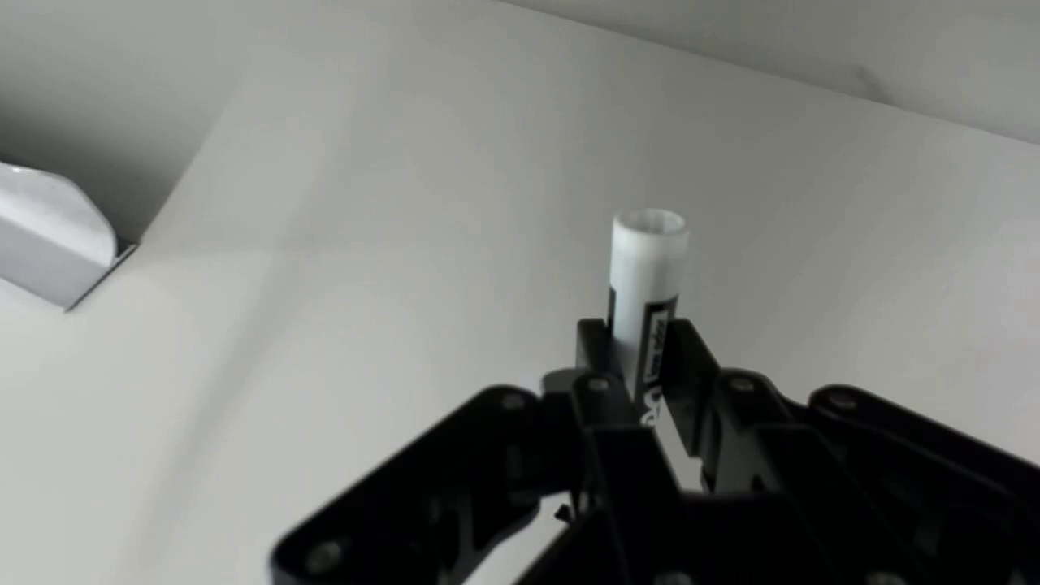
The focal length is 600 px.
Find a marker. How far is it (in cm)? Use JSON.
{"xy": [652, 234], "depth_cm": 14.2}
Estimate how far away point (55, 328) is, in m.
0.246
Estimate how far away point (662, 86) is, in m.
0.349
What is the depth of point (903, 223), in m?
0.297
